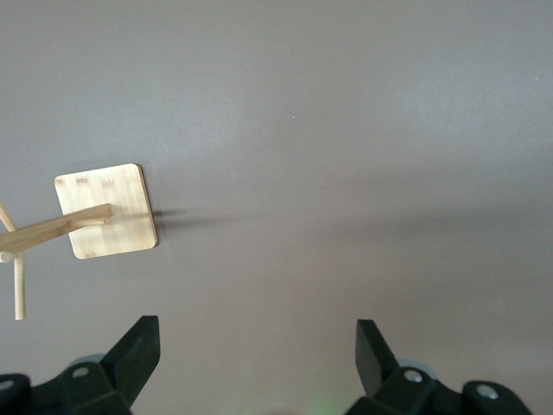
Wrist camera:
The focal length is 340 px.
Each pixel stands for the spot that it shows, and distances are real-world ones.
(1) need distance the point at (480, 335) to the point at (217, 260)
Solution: About 53.9 cm apart.
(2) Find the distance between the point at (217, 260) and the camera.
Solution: The point at (217, 260) sits about 63.7 cm away.
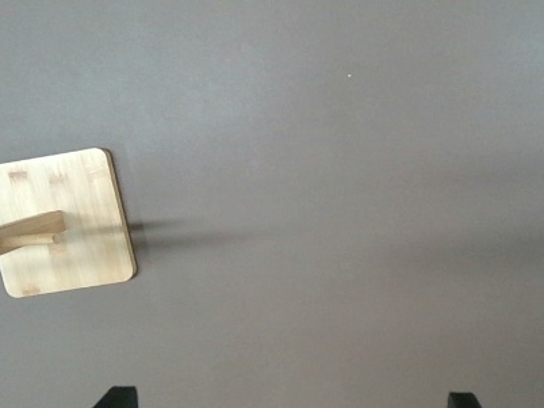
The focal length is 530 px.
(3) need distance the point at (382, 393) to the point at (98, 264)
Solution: About 38.0 cm apart.
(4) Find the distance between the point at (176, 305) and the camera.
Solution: The point at (176, 305) sits about 65.0 cm away.
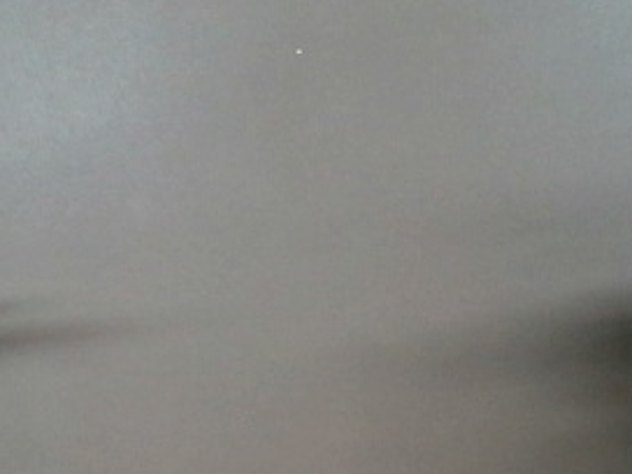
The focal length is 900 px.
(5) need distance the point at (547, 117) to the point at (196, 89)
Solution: About 23.2 cm apart.
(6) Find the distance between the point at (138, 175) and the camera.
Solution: The point at (138, 175) sits about 60.1 cm away.
